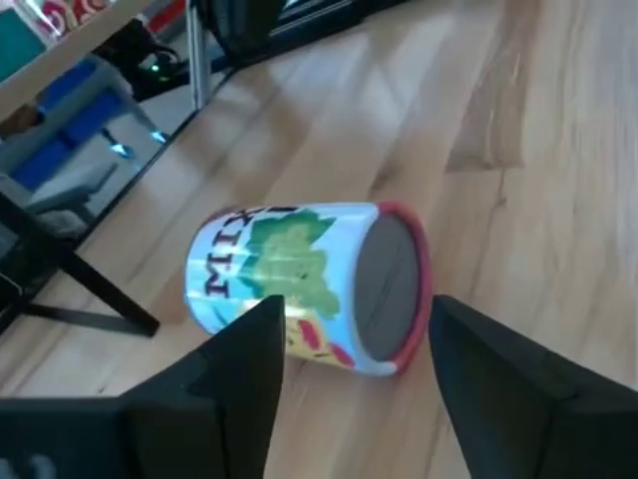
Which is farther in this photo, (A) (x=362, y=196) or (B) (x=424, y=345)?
(A) (x=362, y=196)

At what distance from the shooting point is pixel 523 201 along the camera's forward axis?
0.666 feet

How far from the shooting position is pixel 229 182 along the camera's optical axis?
374 mm

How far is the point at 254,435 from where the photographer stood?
0.242ft

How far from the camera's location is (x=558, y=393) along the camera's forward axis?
2.32 inches

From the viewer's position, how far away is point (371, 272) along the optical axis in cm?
15.1

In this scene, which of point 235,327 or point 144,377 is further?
point 144,377

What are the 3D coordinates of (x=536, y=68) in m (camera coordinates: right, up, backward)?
(0.137, 0.107, -0.271)

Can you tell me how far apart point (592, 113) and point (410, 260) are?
135 millimetres

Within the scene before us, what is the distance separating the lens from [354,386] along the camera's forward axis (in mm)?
179

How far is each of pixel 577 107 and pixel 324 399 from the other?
7.83 inches

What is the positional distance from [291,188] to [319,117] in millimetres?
96

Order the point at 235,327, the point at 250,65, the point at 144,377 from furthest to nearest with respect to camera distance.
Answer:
the point at 250,65 > the point at 144,377 > the point at 235,327

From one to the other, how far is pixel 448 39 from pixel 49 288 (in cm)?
42.7

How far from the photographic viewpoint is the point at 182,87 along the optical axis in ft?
2.264

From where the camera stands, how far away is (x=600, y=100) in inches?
8.82

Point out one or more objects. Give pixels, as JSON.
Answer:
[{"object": "can", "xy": [285, 288]}]

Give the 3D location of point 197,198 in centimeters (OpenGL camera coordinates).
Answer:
(-10.8, 3.6, -38.2)
